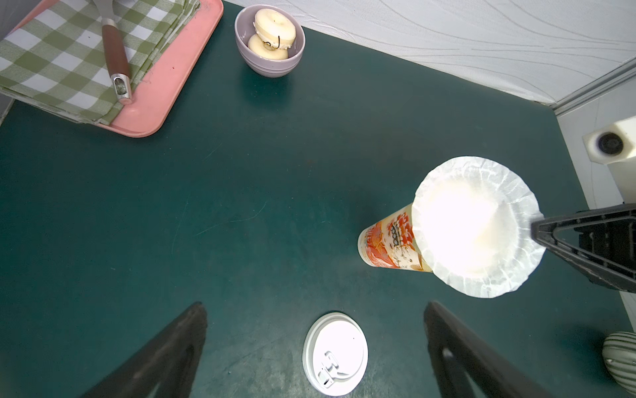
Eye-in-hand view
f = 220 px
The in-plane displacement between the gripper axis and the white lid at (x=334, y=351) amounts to 1in to the right and 9in down.
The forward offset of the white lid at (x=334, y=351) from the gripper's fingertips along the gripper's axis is 4in.
